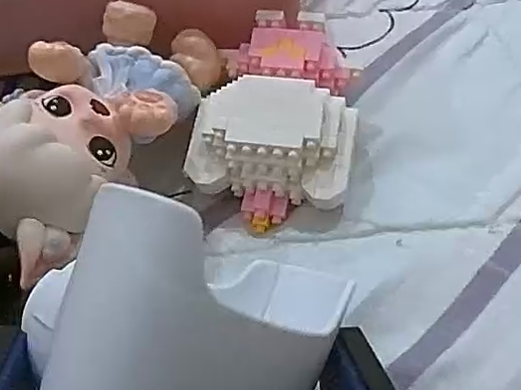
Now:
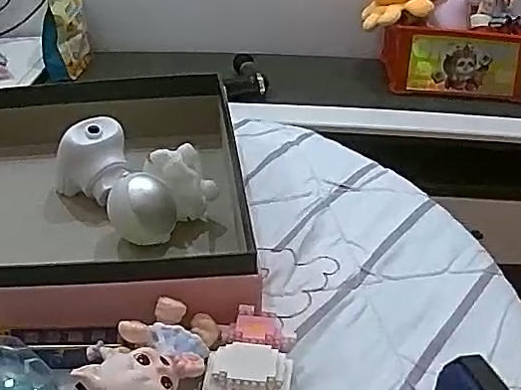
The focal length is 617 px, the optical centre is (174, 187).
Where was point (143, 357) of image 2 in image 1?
[60, 102]
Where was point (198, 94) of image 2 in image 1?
out of view
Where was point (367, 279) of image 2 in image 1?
out of view
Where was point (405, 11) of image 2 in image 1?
out of view
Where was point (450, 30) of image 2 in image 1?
out of view
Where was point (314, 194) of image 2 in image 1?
out of view
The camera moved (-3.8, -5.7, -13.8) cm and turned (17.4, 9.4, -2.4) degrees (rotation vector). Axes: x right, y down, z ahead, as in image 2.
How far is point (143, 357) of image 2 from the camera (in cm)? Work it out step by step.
In image 1: (60, 102)
Lens distortion: small
With the camera's turn undone = (60, 102) rotated by (-17.4, -9.4, 2.4) degrees = (-50, 284)
Shift in x = -50 - 143 = -193 px
Pixels from centre = -50 - 174 = -224 px
Depth = (focal length * move right - pixels from centre * move ahead) / shift = (617 * (-3.8) - (-224) * (-13.8)) / (-193) = (-2344.6 - 3091.2) / (-193) = -5435.8 / (-193) = 28.2 cm
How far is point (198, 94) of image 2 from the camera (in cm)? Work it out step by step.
In image 1: out of view, so can't triangulate
Estimated depth ≈ 50.4 cm
